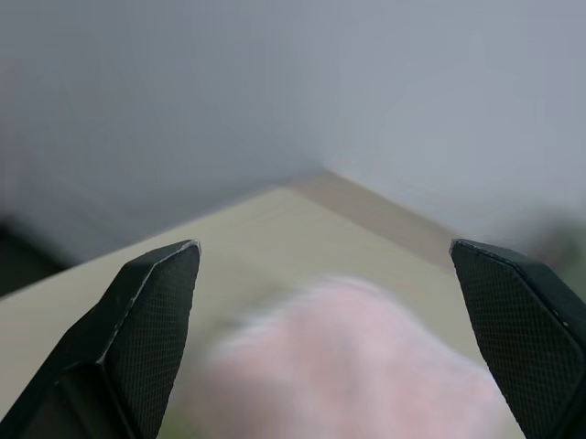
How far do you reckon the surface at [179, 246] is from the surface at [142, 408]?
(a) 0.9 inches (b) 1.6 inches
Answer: (b)
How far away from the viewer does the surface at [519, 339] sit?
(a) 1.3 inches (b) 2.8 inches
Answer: (b)
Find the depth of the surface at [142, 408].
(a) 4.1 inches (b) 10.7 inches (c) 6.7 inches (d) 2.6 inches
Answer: (d)
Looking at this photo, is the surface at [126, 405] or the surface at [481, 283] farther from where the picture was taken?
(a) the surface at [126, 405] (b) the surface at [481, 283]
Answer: (b)
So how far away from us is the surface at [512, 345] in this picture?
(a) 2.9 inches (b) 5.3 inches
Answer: (a)
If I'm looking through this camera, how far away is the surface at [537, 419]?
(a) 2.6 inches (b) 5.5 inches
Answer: (a)
